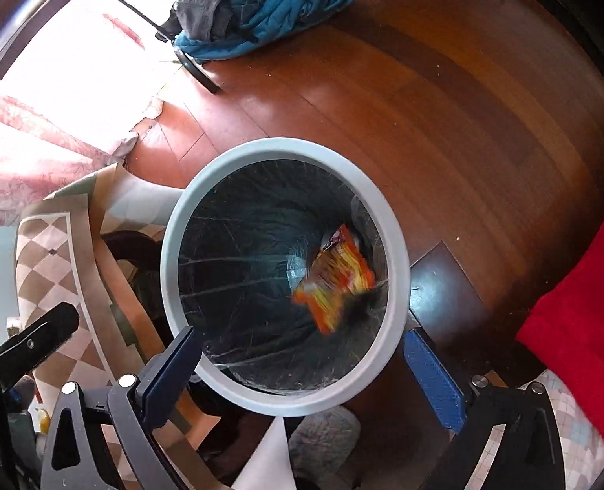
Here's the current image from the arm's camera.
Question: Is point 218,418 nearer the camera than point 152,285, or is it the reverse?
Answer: point 218,418

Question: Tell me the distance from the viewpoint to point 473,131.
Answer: about 360 mm

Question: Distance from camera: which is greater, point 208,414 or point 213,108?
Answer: point 213,108

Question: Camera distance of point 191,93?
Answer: about 643 mm

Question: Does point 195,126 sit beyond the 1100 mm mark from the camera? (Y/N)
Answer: N

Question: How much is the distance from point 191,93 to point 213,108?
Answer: about 175 mm

